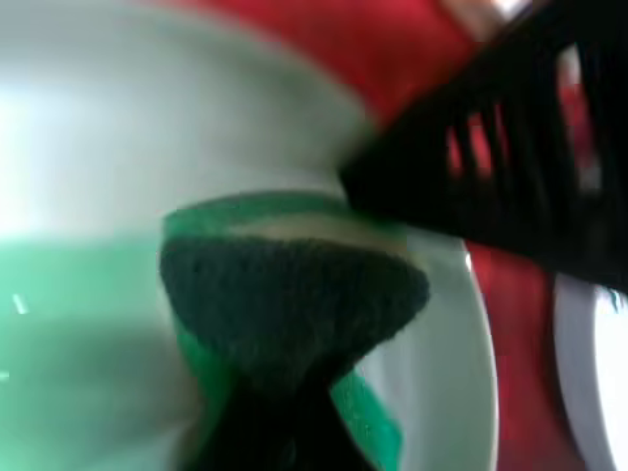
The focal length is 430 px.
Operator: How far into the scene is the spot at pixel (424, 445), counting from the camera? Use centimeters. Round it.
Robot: 12
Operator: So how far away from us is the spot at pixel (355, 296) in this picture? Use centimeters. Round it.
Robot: 9
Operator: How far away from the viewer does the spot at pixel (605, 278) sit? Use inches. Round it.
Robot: 3
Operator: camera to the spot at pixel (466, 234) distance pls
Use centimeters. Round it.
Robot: 8
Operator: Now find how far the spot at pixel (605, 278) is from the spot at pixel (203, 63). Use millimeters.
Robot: 83
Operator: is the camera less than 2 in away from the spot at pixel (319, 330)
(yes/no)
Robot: no
